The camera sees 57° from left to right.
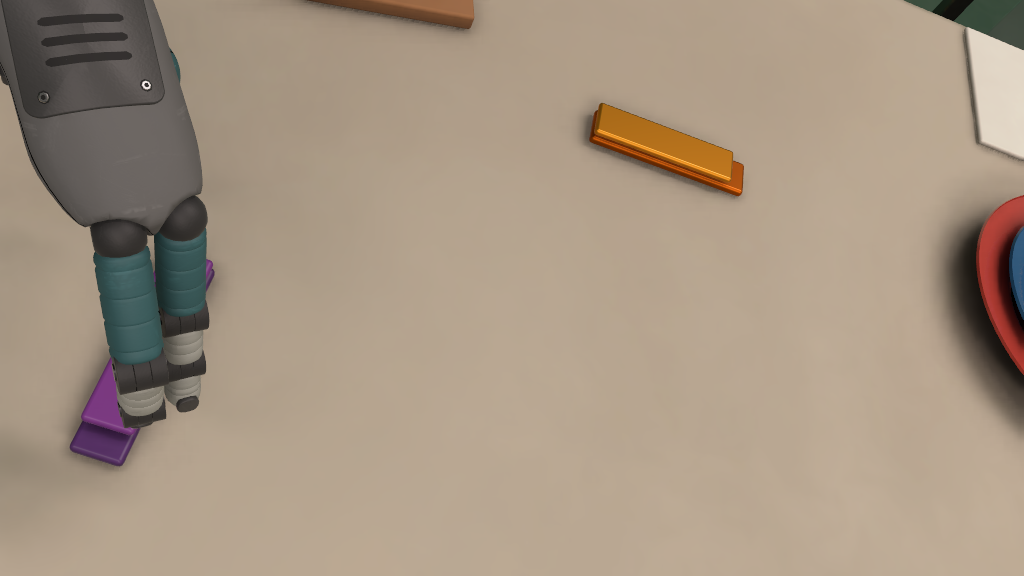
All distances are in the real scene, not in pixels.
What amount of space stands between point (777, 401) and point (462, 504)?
0.556ft

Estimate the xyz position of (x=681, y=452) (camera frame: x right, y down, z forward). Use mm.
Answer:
(77, 74, 426)

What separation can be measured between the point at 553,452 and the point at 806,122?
28.1cm

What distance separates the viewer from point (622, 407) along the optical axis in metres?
0.427

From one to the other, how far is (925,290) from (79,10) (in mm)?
450

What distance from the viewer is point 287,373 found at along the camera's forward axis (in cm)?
38.5

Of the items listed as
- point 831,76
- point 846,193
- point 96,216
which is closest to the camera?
point 96,216

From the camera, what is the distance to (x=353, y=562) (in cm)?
35.7

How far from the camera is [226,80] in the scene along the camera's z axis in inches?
17.58

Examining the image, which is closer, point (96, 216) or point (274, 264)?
point (96, 216)

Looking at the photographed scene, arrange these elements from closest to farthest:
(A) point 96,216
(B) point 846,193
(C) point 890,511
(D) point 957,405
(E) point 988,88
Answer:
(A) point 96,216 → (C) point 890,511 → (D) point 957,405 → (B) point 846,193 → (E) point 988,88

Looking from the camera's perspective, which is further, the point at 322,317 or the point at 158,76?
the point at 322,317

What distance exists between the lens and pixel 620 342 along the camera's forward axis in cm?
44.4

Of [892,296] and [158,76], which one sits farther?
[892,296]

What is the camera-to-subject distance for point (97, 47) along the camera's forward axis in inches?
9.59

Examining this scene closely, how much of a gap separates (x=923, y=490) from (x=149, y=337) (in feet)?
1.207

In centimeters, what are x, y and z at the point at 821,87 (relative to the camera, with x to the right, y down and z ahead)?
(19.2, -12.4, 58.4)

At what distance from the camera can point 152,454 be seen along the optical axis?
353mm

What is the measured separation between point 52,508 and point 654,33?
1.332 feet

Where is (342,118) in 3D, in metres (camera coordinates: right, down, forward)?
(-0.082, -0.082, 0.457)

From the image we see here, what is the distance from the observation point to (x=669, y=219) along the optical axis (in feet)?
1.613

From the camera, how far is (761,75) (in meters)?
0.572

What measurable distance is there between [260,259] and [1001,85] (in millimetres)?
514
